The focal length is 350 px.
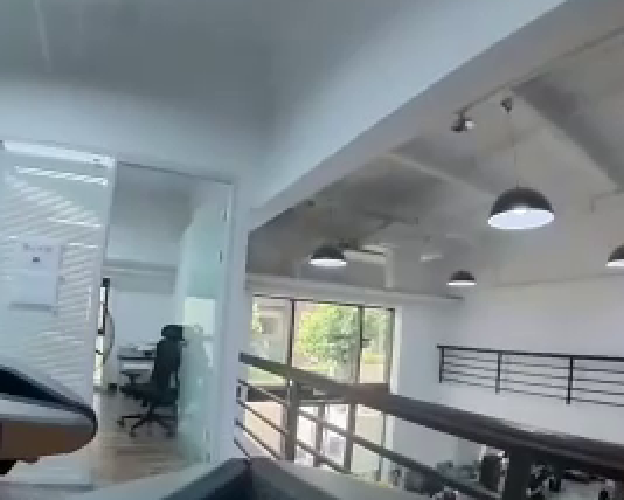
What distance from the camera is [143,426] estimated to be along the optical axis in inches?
125.89

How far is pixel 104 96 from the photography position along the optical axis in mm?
2304

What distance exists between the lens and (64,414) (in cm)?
16.7

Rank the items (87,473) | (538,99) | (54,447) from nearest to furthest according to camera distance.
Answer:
(54,447), (87,473), (538,99)

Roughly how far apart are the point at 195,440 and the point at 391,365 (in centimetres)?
500.1

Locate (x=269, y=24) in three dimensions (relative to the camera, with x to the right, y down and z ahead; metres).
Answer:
(-0.286, -1.812, 2.622)

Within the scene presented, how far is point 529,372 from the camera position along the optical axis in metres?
5.983

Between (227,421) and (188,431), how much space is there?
719 millimetres

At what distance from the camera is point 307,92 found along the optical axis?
7.336 feet

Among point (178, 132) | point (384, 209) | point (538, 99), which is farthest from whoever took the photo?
point (384, 209)

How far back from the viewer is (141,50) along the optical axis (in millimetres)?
2479

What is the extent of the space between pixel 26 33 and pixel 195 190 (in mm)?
1903

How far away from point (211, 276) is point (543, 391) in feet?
20.617

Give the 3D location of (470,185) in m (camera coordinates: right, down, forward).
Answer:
(2.250, -0.928, 4.936)

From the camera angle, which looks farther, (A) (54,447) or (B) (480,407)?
(B) (480,407)

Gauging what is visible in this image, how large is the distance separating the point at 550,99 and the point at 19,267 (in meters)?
5.060

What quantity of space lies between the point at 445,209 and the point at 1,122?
622.7 centimetres

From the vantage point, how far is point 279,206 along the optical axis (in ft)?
8.612

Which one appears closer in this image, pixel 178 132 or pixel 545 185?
pixel 178 132

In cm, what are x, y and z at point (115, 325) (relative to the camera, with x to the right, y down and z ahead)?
(-244.3, 92.0, 390.6)

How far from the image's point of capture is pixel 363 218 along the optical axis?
605.5cm

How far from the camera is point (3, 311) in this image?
1.730 m
